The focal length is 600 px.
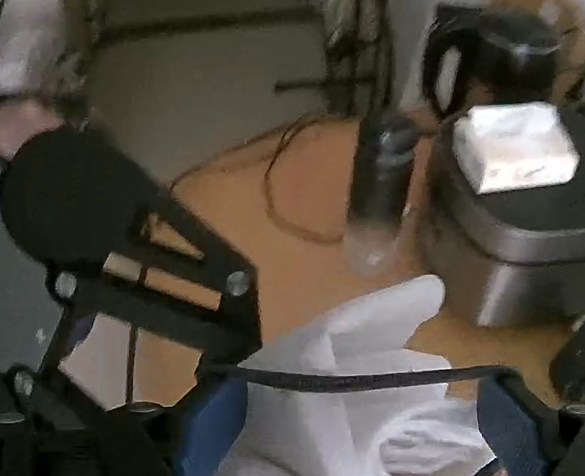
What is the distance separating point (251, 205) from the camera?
91.8 centimetres

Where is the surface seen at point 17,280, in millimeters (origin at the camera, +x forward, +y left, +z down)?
(168, 83, 12)

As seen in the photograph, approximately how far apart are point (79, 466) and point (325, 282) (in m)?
0.74

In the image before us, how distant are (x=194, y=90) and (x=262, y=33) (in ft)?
1.79

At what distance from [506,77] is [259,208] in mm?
422

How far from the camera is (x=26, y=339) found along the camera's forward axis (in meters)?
0.17

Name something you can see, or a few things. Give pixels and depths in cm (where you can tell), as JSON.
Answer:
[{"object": "rice cooker", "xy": [543, 209], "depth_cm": 63.5}, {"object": "bag", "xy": [331, 422]}, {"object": "kettle", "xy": [494, 54], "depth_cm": 83.6}, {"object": "black strap", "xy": [364, 380]}]

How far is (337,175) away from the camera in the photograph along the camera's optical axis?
38.10 inches

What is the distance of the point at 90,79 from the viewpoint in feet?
8.11

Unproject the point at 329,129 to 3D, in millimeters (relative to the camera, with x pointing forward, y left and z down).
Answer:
(1058, -64, -191)

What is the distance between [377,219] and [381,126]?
135 millimetres

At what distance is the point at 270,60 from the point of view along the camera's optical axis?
2.58 m

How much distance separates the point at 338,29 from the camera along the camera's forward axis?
210.1cm

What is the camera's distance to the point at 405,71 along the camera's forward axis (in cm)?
204.6

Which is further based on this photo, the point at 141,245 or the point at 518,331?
the point at 518,331

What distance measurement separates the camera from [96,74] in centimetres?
251.7

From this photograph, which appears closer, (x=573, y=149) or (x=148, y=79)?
(x=573, y=149)

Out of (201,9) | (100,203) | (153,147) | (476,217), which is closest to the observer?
(100,203)
